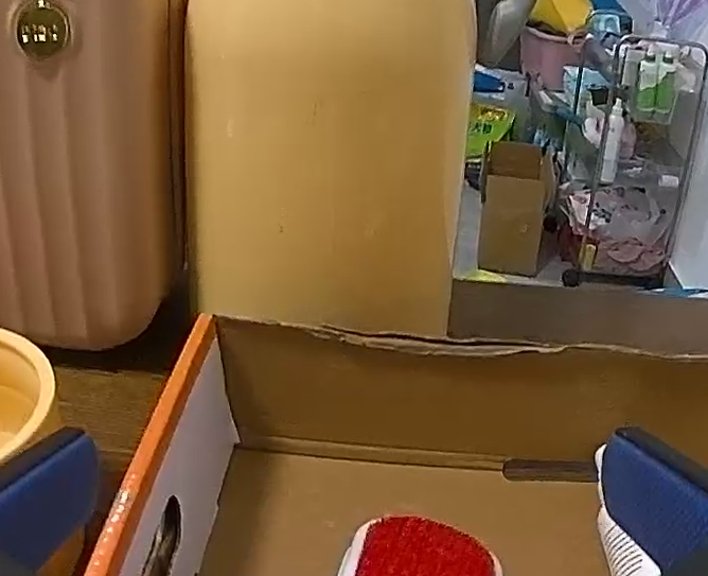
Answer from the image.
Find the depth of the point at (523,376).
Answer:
0.329 metres
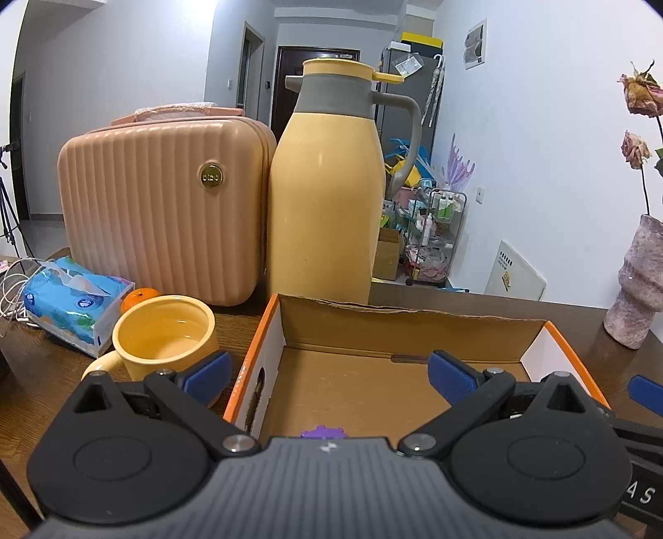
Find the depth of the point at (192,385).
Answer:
0.099 metres
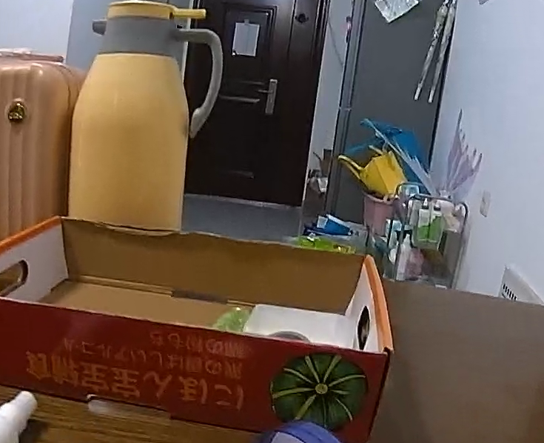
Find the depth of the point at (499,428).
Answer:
0.373 metres
